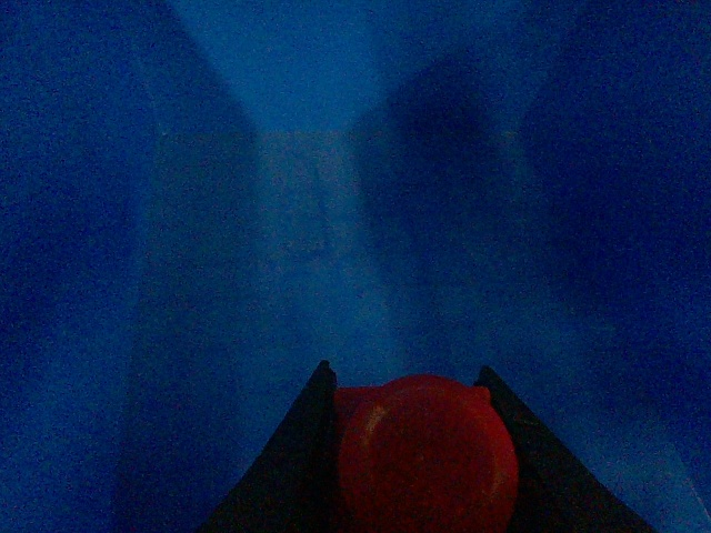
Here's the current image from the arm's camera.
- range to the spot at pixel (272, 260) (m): 0.305
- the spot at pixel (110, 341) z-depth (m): 0.226
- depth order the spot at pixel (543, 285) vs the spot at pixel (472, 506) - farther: spot at pixel (543, 285)
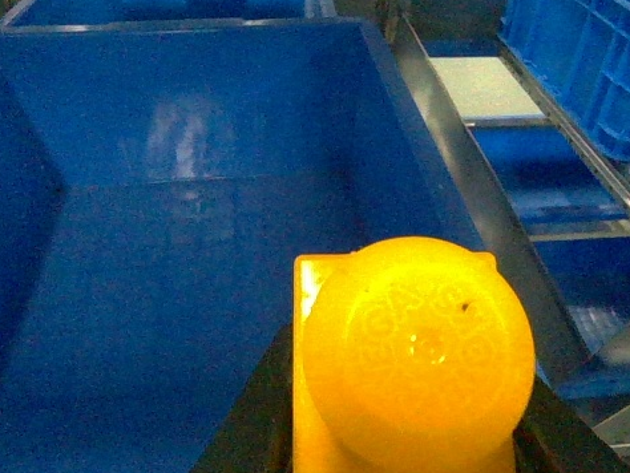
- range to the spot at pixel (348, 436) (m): 0.063
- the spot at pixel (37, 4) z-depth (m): 0.580
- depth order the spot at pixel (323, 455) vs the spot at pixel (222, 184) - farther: spot at pixel (222, 184)
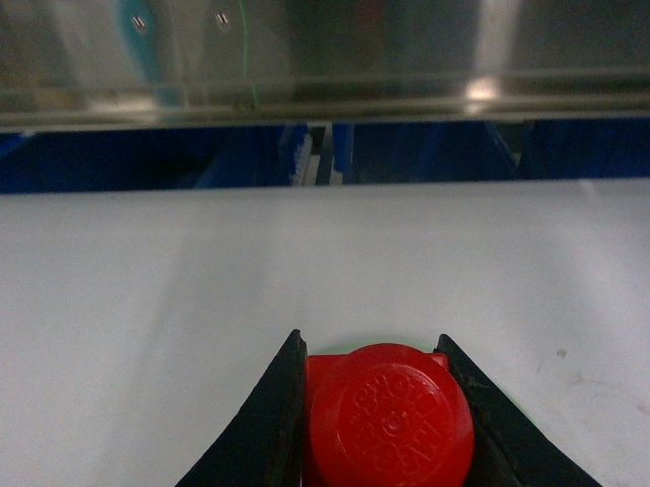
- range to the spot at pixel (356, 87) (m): 0.292
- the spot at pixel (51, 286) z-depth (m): 0.329
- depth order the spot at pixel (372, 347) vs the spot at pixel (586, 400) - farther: spot at pixel (586, 400)
